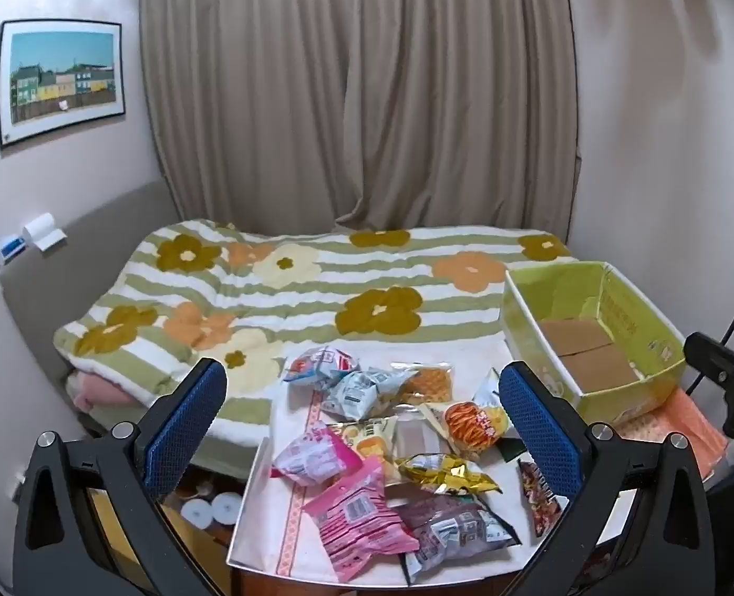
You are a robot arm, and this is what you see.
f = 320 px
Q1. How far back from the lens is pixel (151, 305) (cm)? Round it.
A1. 92 cm

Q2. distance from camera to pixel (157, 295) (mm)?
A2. 985 mm

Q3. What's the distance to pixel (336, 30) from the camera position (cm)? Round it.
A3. 107 cm

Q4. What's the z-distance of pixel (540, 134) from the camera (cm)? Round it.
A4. 129 cm

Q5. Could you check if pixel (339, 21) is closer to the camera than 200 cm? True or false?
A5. true

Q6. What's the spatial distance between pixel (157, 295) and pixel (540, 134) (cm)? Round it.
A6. 182 cm

